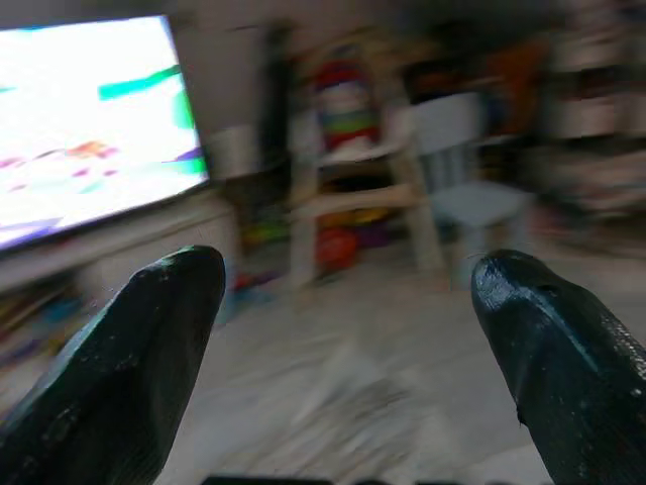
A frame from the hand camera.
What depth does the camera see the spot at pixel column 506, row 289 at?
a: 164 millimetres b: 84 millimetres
b: 84 millimetres
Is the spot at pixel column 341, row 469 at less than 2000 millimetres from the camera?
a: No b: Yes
b: Yes
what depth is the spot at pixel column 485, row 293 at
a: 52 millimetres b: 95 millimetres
b: 95 millimetres
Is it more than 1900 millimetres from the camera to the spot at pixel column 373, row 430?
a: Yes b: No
b: No
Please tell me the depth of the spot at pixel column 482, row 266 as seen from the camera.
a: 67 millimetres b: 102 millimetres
b: 102 millimetres
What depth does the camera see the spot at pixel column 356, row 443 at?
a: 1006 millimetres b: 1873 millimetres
a: 1006 millimetres
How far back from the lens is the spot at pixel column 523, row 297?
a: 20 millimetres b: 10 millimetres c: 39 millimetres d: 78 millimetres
d: 78 millimetres
